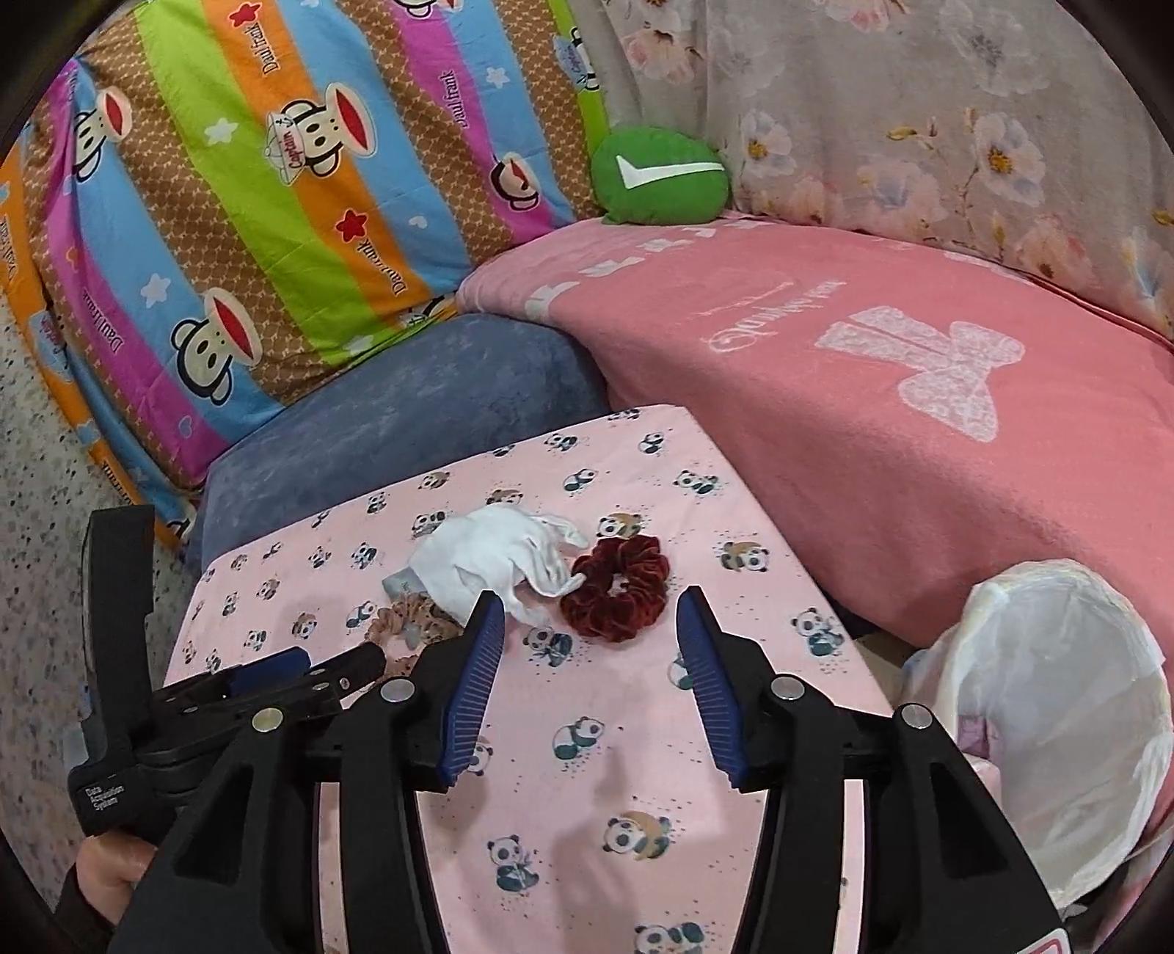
<question>Find the distance between the green cushion seen at (654, 177) and the camera.</question>
<answer>90.7 cm</answer>
<question>Can you tell me which is farther away, the pink blanket seen at (935, 422) or the blue cushion seen at (470, 385)?</question>
<answer>the blue cushion</answer>
<question>Tell me the width of the dark red scrunchie in the real world.</question>
<answer>5.3 cm</answer>
<question>How far does the blue cushion seen at (470, 385) sit from the green cushion seen at (654, 177)?</question>
<answer>73.7 cm</answer>
